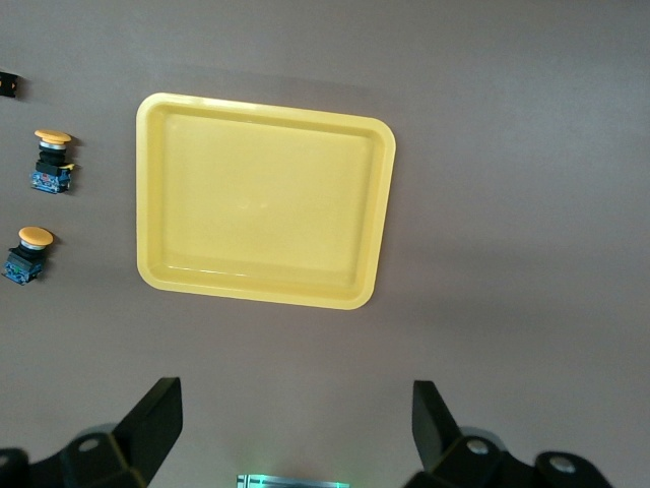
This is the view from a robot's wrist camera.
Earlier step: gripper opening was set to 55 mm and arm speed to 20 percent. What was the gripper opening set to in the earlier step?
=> 55 mm
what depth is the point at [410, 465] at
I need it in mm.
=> approximately 664 mm
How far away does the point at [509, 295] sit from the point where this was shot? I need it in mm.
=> approximately 587 mm
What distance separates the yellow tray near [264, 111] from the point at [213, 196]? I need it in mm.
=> approximately 139 mm
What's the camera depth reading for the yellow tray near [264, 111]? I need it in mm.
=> approximately 502 mm
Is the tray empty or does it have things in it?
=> Empty
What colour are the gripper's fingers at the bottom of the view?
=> Black
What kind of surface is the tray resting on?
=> A plain grey surface
